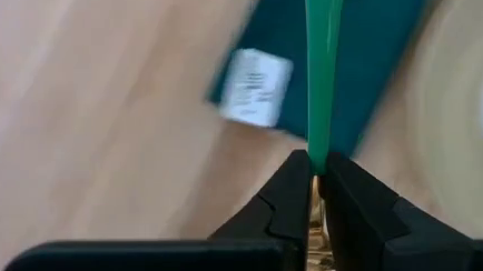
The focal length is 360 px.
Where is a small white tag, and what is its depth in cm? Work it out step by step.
Location: (258, 70)
Edges: (245, 122), (264, 52)
Apparent size = sqrt((264 - 245)^2 + (122 - 52)^2) = 73 px
Real size ≈ 5.1 cm
Depth = focal length * real size / apparent size = 360 * 5.1 / 73 = 25.2 cm
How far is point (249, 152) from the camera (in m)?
0.275
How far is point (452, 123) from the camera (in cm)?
28.1
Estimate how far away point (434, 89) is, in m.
0.265
